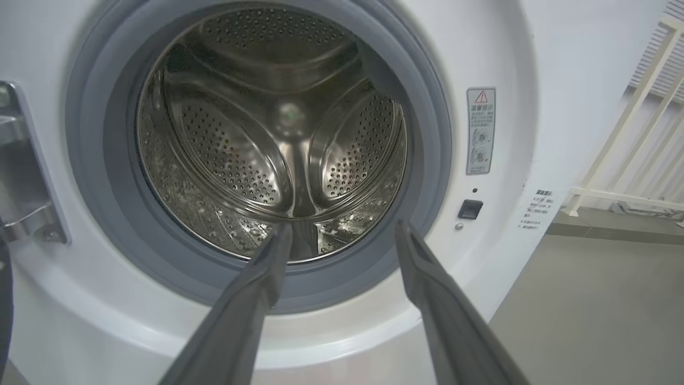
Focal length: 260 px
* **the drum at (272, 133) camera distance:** 55.5 cm.
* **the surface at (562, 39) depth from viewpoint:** 19.1 cm.
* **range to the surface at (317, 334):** 34.1 cm.
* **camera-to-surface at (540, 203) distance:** 26.3 cm.
